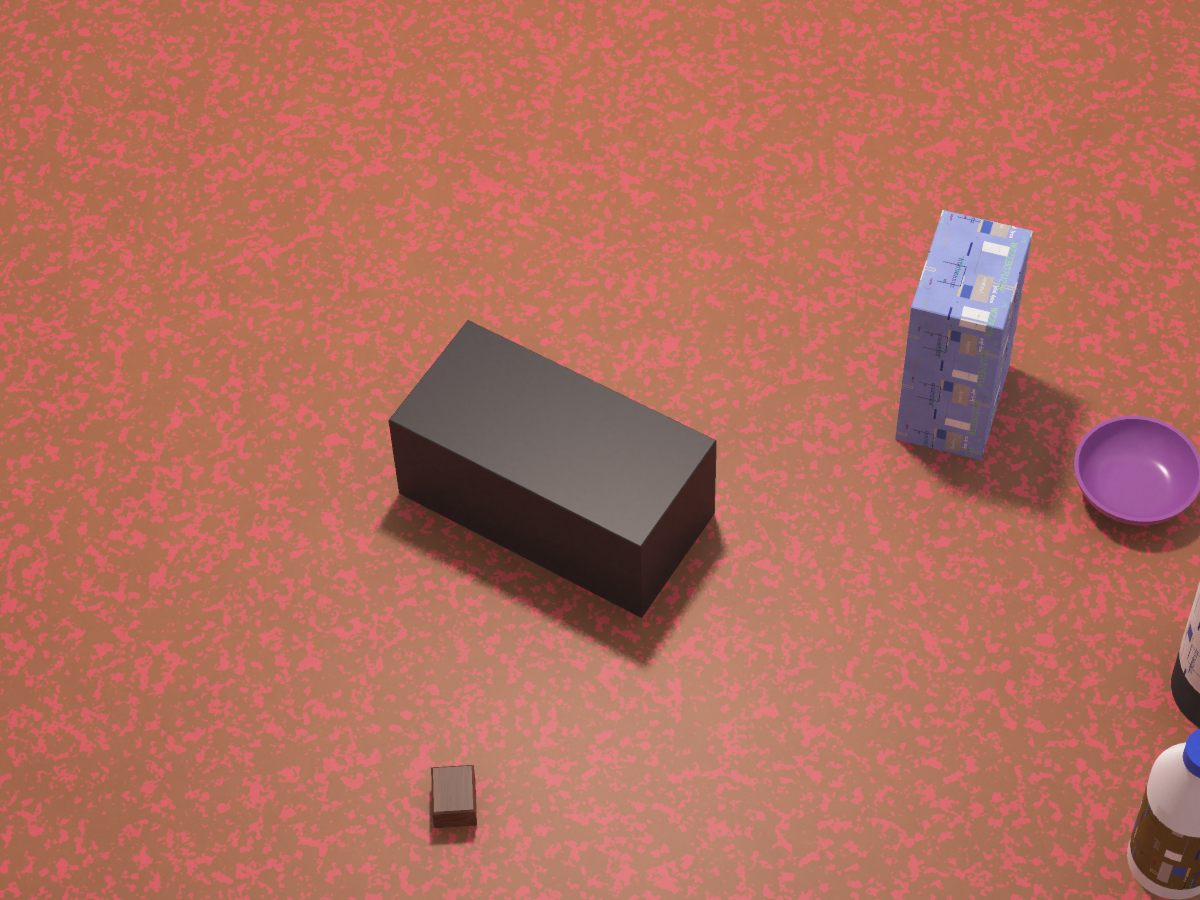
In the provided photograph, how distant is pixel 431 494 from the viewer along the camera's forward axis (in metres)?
2.02

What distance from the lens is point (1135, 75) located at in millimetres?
2263

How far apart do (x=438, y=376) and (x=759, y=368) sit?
264mm

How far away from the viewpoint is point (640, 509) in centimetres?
192.0

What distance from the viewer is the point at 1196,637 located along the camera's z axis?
1.86m

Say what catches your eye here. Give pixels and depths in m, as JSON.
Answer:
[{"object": "block", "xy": [453, 796], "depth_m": 1.879}, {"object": "bowl", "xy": [1137, 470], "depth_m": 2.040}]

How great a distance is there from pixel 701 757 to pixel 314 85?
695mm

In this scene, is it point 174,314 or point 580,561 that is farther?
point 174,314

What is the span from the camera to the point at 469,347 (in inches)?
78.79

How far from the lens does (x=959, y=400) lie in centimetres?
200.0

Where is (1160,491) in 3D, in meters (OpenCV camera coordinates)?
(0.411, 0.030, 2.029)

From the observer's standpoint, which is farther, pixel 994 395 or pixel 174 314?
pixel 174 314

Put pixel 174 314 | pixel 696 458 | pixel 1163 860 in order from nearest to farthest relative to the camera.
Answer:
1. pixel 1163 860
2. pixel 696 458
3. pixel 174 314

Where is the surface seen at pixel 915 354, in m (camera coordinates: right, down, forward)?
(0.225, -0.068, 1.973)

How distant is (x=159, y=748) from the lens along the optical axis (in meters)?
1.93

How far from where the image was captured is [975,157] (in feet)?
7.28

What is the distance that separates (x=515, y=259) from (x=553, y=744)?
430mm

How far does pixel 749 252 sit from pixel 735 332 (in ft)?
0.26
